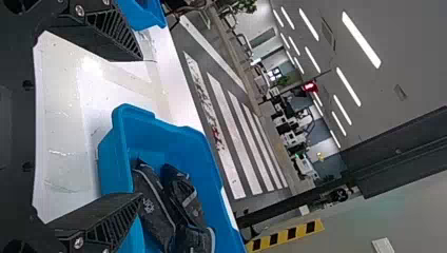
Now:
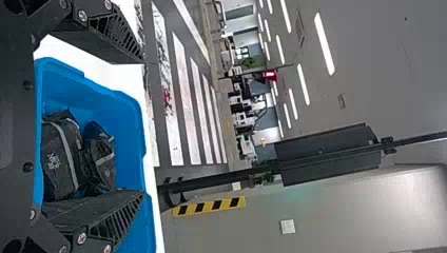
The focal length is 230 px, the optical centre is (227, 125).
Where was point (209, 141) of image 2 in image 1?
[264, 168]
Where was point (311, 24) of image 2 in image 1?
[340, 25]
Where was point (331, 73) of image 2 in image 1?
[377, 66]
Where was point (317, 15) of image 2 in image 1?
[344, 14]
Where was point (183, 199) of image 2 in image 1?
[255, 233]
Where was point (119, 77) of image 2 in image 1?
[179, 116]
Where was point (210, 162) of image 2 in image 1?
[271, 189]
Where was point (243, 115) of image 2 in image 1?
[291, 134]
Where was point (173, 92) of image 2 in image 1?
[219, 126]
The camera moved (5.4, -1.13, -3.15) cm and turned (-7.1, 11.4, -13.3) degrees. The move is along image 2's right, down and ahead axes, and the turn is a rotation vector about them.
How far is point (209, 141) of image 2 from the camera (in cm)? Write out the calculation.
Same point in image 1: (264, 168)
Lens distortion: small
Corrected for the turn = (264, 168) rotated by (7.1, -11.4, 13.3) degrees = (211, 141)
Disparity in x = 211 - 209 = 2 px, too small to triangulate
Estimated depth ≈ 494.9 cm
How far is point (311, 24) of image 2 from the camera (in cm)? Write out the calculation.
Same point in image 1: (340, 25)
Lens distortion: small
Corrected for the turn = (340, 25) rotated by (7.1, -11.4, 13.3) degrees = (314, 23)
Disparity in x = 314 - 311 = 3 px, too small to triangulate
Estimated depth ≈ 505.6 cm
